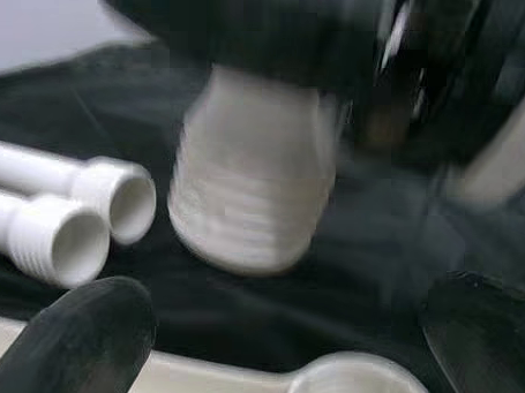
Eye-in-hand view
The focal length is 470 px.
width of the round corner socket at (x=57, y=235): 1.9 inches
depth at the round corner socket at (x=57, y=235): 9.2 inches
